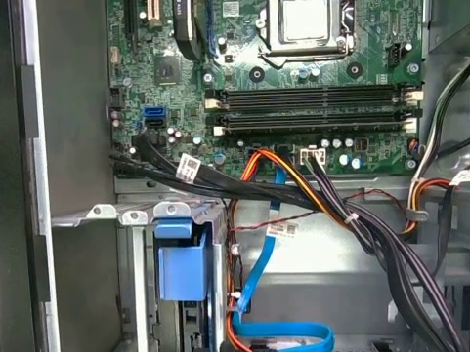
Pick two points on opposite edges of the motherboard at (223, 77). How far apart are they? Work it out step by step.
True span ~ 24.5 cm
Edge pixels: (109, 77), (420, 77)
Apparent span = 420 - 109 = 311 px
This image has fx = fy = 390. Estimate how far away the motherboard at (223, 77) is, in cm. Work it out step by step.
Distance = focal length * true span / apparent span = 390 * 24.5 / 311 = 30.7 cm
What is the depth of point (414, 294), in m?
0.217
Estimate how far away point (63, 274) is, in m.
0.236
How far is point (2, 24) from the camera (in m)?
0.163
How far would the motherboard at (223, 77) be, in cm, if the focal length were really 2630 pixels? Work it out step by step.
Distance = focal length * true span / apparent span = 2630 * 24.5 / 311 = 207.2 cm
